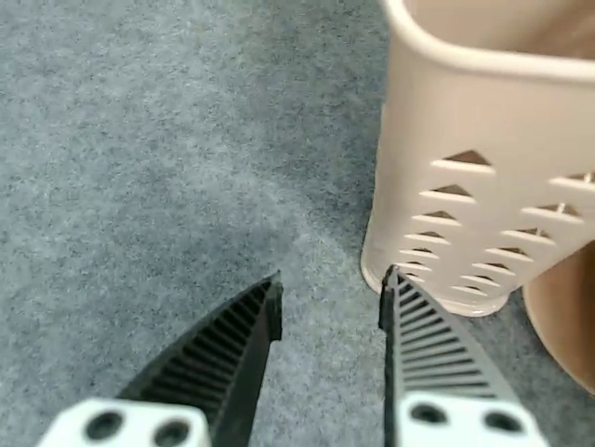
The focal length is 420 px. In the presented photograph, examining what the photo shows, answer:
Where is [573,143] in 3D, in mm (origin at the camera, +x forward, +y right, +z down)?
(79, 52, -15)

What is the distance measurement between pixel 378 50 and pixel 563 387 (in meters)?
0.218

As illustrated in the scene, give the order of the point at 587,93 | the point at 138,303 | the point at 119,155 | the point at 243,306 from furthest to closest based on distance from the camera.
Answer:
the point at 119,155 → the point at 138,303 → the point at 243,306 → the point at 587,93

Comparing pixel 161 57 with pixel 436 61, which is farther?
pixel 161 57

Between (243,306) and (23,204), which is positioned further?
(23,204)

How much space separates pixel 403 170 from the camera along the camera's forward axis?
10.7 centimetres

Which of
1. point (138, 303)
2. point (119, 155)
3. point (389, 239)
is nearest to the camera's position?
point (389, 239)

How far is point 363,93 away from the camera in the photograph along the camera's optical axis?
0.264 meters

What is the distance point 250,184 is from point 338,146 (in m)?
0.057

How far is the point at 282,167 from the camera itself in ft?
0.804

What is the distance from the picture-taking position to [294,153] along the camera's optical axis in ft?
0.816

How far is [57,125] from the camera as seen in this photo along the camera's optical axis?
271 mm

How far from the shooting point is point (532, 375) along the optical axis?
188mm

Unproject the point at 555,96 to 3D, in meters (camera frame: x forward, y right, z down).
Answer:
(0.070, 0.043, -0.021)

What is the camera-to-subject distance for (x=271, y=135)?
0.839ft

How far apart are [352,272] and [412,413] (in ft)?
0.458

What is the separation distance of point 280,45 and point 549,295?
0.724ft

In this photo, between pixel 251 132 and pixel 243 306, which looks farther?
pixel 251 132

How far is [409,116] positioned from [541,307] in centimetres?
13.9

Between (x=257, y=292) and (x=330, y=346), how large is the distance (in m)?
0.083

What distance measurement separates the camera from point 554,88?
68 mm

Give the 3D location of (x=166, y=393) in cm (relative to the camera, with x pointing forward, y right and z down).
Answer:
(8.6, -2.6, 3.5)

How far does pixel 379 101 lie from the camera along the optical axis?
0.856ft
